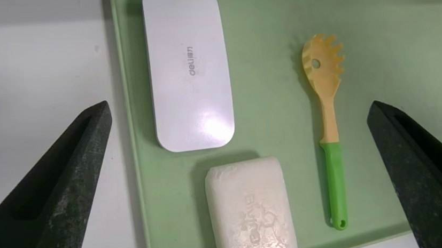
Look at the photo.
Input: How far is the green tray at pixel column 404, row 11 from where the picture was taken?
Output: 37 cm.
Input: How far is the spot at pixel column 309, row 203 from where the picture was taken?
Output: 31 cm.
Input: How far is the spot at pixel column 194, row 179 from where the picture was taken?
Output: 28 cm.
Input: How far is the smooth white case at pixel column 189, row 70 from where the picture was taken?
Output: 26 cm.
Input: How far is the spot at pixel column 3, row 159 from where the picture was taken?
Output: 24 cm.
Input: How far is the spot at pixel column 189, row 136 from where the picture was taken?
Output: 26 cm.
